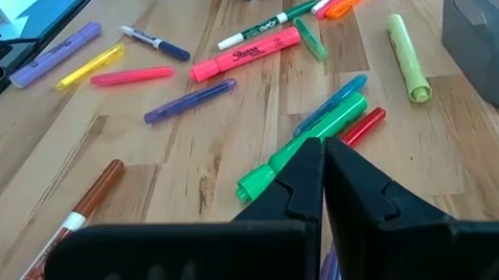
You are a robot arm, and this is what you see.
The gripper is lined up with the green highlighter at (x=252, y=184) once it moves 4 centimeters left and 8 centimeters down.
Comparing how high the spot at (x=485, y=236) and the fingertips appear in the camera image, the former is lower.
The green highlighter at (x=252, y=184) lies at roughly 23 centimeters from the camera.
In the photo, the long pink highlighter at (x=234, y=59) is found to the left of the gripper.
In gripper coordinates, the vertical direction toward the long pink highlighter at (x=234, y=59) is down.
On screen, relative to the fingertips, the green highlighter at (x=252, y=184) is lower.
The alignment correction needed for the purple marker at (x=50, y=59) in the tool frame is 30 centimeters left and 5 centimeters down.
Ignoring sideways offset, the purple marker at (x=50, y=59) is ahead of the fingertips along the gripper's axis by 29 centimeters.
